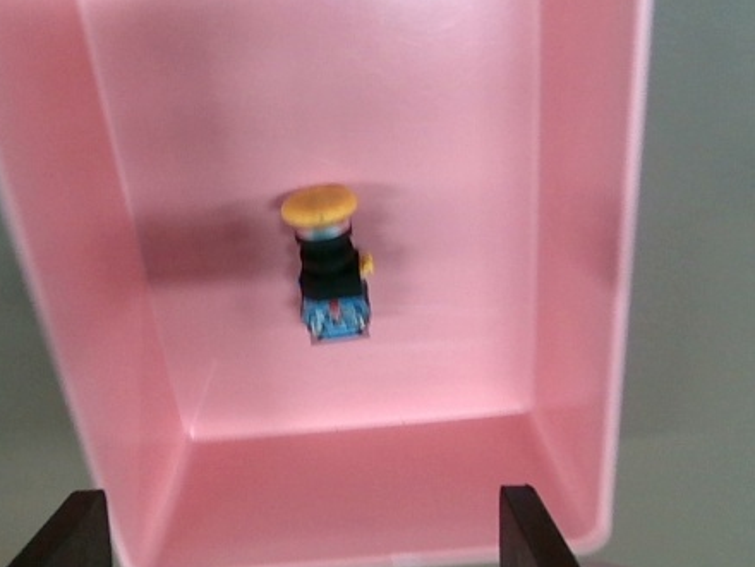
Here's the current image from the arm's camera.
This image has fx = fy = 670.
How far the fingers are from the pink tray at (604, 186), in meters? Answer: 0.175 meters
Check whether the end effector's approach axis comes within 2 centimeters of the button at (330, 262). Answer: Nope
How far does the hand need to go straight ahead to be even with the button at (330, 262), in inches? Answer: 7.0 inches
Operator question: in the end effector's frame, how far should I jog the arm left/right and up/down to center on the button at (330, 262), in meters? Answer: 0.003 meters to the right / 0.037 meters up
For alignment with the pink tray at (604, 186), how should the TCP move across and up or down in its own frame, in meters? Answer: 0.114 meters to the right / 0.076 meters up
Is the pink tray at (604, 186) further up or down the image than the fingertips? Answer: Up
